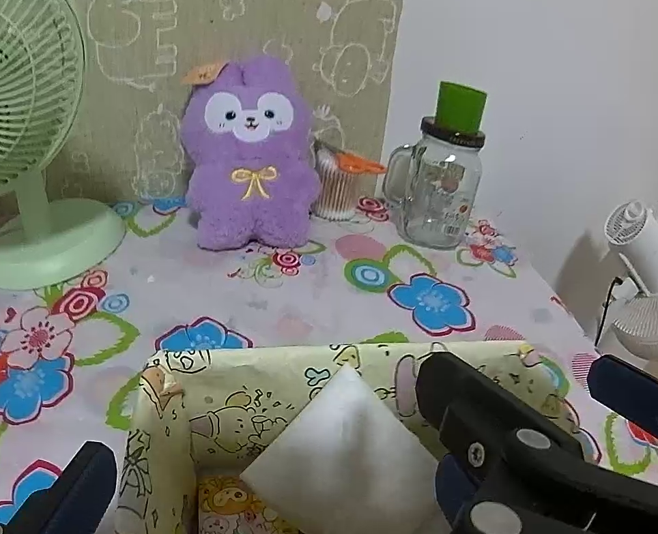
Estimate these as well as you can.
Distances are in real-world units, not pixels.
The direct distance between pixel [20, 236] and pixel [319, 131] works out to 38 centimeters.
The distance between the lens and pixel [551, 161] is 62 centimeters.
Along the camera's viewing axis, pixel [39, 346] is 28 centimeters out.
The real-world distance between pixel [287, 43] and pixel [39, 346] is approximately 42 centimeters.
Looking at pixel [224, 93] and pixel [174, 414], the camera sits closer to pixel [174, 414].
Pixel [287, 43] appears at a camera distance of 45 centimeters.
